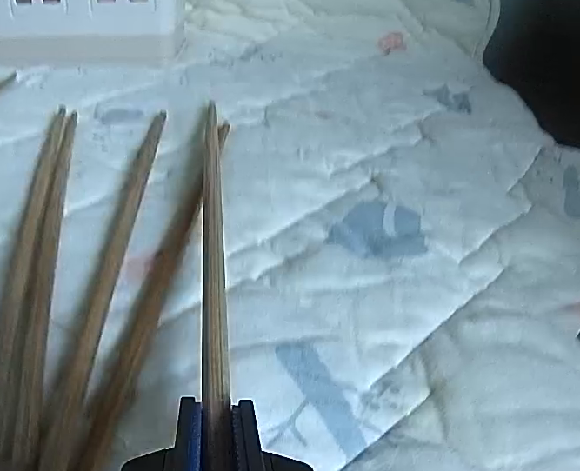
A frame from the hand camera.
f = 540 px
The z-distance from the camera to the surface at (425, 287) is 20.2 centimetres.
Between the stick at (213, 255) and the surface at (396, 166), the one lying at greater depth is the surface at (396, 166).
